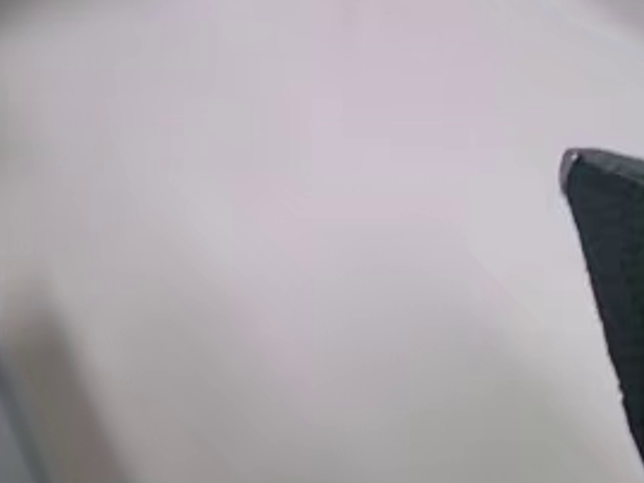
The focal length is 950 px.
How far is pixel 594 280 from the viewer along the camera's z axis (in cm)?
10.1

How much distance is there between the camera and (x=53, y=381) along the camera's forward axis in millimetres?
218

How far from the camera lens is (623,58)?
393 mm

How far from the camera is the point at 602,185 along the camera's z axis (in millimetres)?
99

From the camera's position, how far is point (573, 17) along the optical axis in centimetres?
40.7

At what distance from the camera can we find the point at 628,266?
9.4 centimetres
